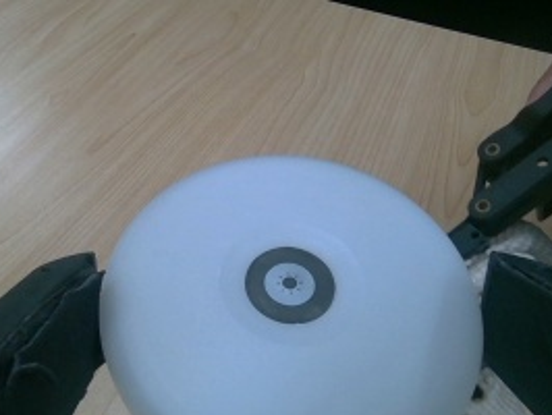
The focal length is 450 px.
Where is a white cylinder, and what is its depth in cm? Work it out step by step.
Pixel: (291, 324)
Edges: (102, 327), (480, 327)
Size in pixels = 480 - 102 = 378 px
Physical size ≈ 7.1 cm
Depth = focal length · physical size / size in pixels = 450 · 7.1 / 378 = 8.5 cm
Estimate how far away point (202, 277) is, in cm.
8.4
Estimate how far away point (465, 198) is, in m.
0.277
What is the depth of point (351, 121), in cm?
31.9
